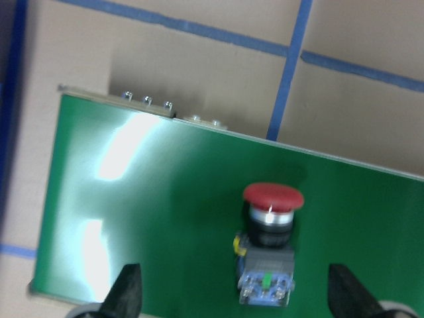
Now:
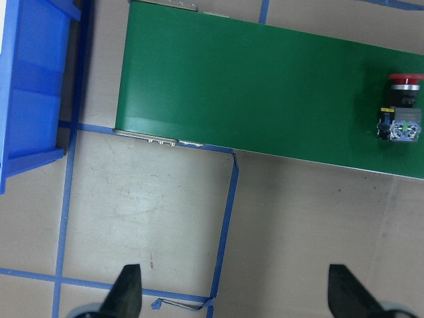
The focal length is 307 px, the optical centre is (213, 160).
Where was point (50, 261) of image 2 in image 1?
out of view
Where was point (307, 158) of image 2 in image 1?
out of view
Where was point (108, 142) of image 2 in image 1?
hidden
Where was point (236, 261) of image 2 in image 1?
out of view
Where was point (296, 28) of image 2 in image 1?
[327, 126]
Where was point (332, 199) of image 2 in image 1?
out of view
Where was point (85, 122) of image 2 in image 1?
[4, 241]
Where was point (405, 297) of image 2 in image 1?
out of view
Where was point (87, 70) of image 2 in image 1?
[9, 168]
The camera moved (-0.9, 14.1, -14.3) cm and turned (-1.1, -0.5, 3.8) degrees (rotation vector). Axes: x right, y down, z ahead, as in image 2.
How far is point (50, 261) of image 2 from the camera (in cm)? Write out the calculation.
Match in image 1: out of view, so can't triangulate
Depth by eye ~ 47.1 cm
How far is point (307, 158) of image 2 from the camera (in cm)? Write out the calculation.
Match in image 1: out of view, so can't triangulate
Depth by eye ~ 38.3 cm
